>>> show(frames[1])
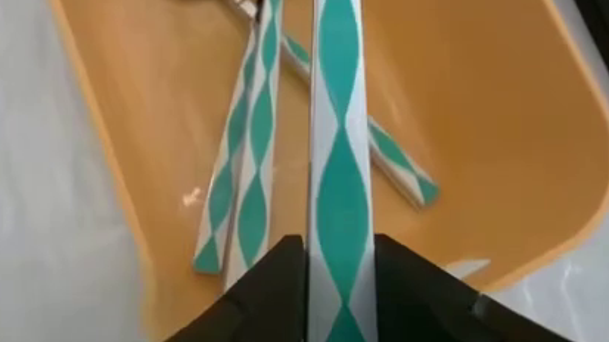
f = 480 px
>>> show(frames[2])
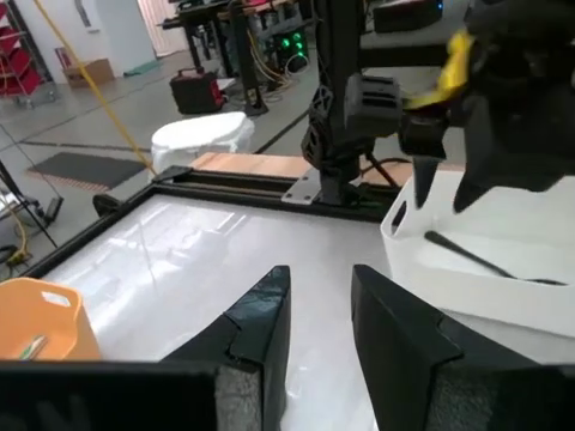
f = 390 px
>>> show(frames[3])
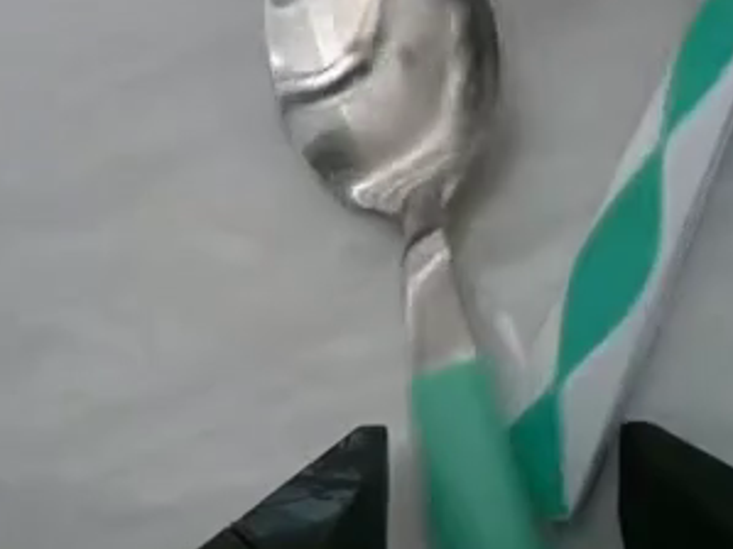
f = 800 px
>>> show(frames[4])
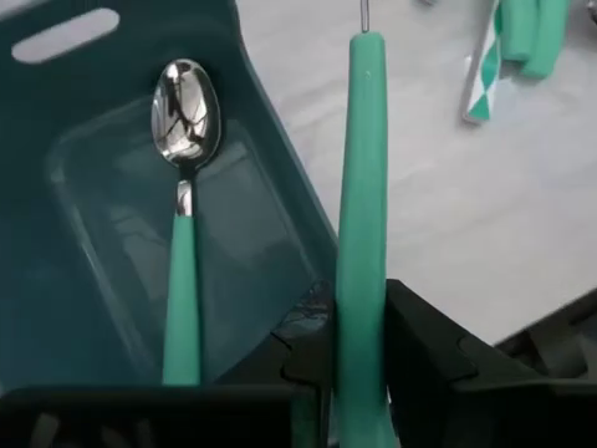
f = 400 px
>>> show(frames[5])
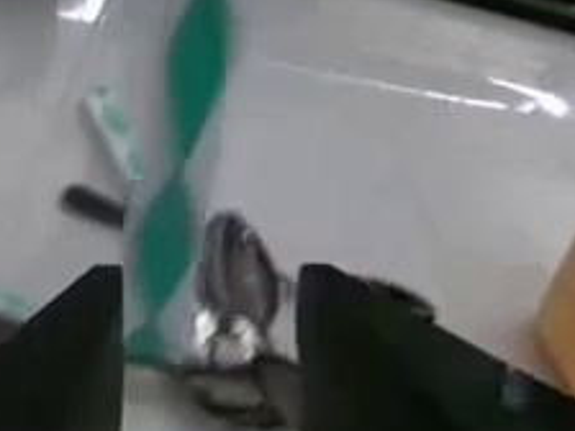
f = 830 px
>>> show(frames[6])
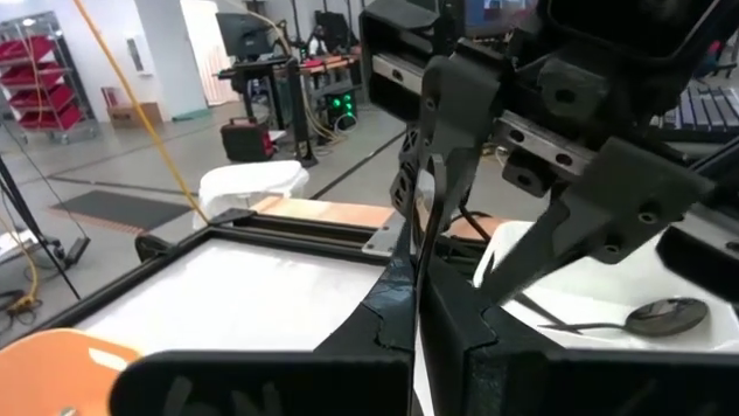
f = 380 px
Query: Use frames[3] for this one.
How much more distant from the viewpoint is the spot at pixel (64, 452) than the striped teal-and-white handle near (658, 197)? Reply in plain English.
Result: 2.9 cm farther.
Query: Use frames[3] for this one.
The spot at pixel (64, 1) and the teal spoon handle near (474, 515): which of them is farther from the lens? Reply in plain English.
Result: the spot at pixel (64, 1)
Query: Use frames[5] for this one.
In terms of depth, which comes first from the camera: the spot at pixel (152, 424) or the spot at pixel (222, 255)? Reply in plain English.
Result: The spot at pixel (152, 424) is nearer.
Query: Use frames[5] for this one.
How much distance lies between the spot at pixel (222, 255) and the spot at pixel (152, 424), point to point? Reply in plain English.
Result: Approximately 8.5 cm.
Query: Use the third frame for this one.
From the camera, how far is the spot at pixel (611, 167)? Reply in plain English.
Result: The camera is 10.8 cm from the spot at pixel (611, 167).
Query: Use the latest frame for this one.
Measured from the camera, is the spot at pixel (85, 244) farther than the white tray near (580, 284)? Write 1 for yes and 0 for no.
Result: 1
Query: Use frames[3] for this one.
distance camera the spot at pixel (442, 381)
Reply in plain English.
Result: It's 10.4 cm away.
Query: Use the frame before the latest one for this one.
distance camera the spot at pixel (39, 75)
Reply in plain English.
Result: It's 42.5 cm away.
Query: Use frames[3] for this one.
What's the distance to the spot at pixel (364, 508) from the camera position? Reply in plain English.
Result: Around 8.1 cm.
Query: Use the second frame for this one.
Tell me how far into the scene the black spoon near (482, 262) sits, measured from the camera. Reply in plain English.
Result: 42.1 cm, roughly.
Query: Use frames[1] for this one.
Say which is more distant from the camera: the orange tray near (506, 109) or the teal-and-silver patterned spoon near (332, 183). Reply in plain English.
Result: I'd go with the orange tray.
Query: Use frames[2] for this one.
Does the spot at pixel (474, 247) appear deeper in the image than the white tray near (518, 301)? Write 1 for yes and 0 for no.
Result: 1
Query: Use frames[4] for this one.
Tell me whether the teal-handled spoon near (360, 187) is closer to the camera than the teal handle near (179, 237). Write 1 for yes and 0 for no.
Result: 1
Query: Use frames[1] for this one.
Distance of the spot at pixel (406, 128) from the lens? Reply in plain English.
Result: The spot at pixel (406, 128) sits about 20.7 cm away.
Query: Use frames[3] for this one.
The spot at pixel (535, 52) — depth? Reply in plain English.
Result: I'd estimate 11.7 cm.
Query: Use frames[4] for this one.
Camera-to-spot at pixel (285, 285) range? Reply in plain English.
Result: 23.5 cm, roughly.
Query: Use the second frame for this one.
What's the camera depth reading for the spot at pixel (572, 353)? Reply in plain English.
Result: I'd estimate 31.8 cm.
